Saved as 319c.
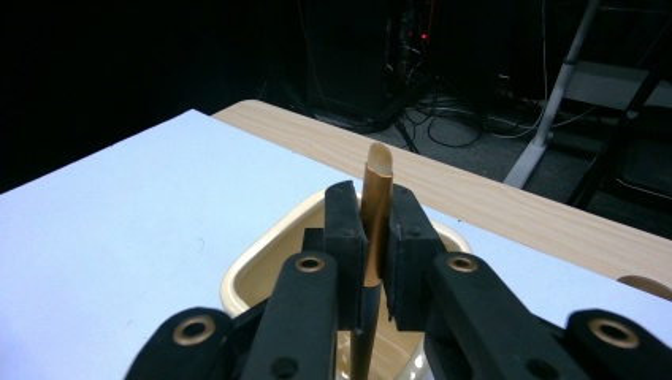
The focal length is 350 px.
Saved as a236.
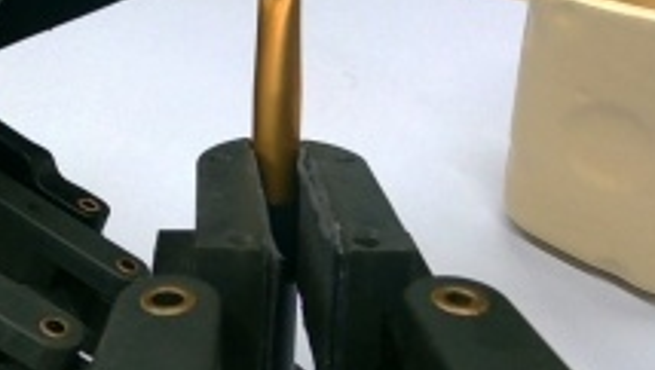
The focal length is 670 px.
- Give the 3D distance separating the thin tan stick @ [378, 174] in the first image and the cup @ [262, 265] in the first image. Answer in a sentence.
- Between the thin tan stick @ [378, 174] in the first image and the cup @ [262, 265] in the first image, the distance is 8.2cm.
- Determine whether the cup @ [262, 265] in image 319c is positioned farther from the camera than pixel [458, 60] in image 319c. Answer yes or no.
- No
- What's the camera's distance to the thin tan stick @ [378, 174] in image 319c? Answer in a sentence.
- The thin tan stick @ [378, 174] in image 319c has a depth from the camera of 8.7cm.
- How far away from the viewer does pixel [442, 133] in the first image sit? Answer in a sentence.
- The range from the camera to pixel [442, 133] in the first image is 168.5cm.
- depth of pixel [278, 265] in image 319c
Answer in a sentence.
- Pixel [278, 265] in image 319c sits 15.7cm from the camera.
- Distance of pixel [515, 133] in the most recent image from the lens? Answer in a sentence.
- Measured from the camera, pixel [515, 133] in the most recent image is 26.9cm away.
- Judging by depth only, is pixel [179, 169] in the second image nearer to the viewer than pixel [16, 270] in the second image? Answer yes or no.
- No
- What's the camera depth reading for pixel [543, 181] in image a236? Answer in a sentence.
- Pixel [543, 181] in image a236 is at a depth of 26.7cm.
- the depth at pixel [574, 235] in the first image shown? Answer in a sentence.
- In camera coordinates, pixel [574, 235] in the first image shown has a depth of 31.6cm.
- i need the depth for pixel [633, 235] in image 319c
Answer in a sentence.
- Pixel [633, 235] in image 319c lies at roughly 31.3cm from the camera.
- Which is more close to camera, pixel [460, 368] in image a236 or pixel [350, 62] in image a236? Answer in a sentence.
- Of the two, pixel [460, 368] in image a236 and pixel [350, 62] in image a236, the one nearest the camera is pixel [460, 368] in image a236.
